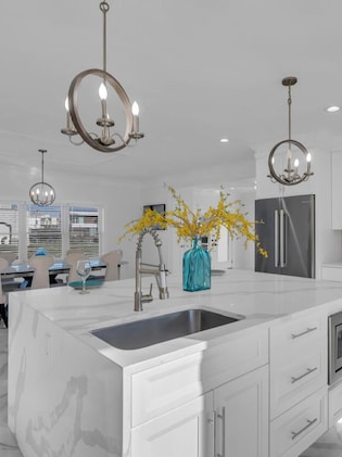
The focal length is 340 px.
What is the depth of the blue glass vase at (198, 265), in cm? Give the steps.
Edge pixels: (196, 238), (195, 291)
Real span ≈ 34.1 cm
Apparent span = √((196 - 195)² + (291 - 238)²) = 53 px
Distance = focal length × real span / apparent span = 340 × 34.1 / 53 = 218.8 cm
